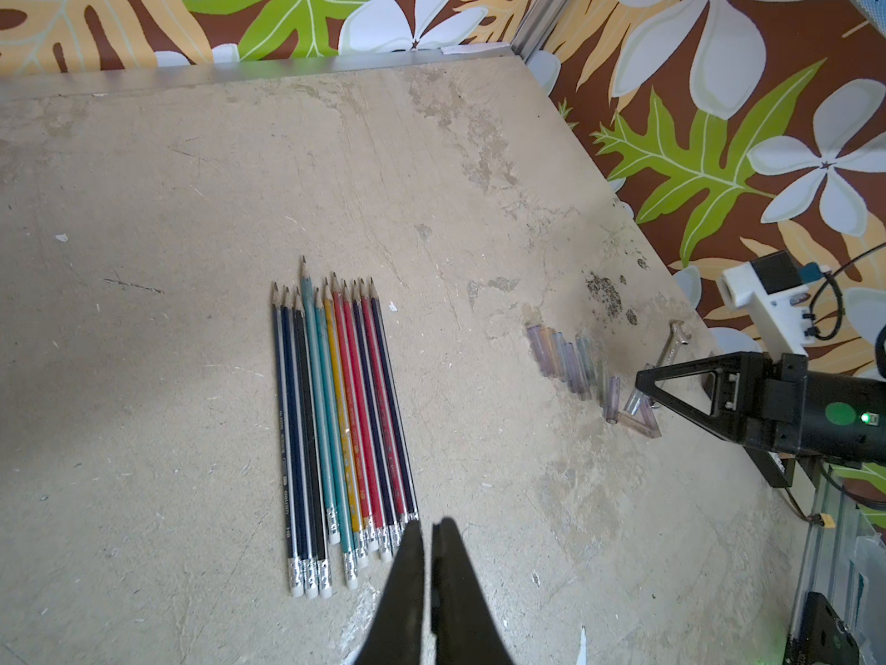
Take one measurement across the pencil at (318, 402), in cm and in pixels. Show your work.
Actual size ≈ 18.9 cm
Edges: (302, 256), (334, 543)
Apparent size = √((334 − 302)² + (543 − 256)²) = 289 px
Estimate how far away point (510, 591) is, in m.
0.27
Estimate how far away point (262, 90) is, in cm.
33.0
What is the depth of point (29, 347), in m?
0.20
